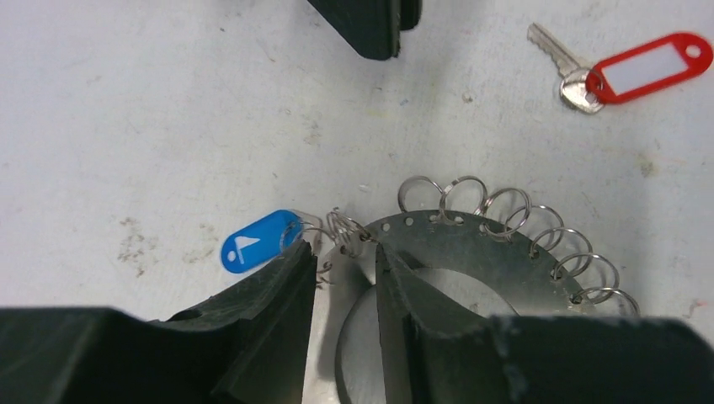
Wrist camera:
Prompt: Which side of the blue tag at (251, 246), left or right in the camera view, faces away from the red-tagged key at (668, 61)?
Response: left

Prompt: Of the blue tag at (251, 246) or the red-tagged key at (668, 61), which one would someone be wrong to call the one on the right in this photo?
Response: the blue tag

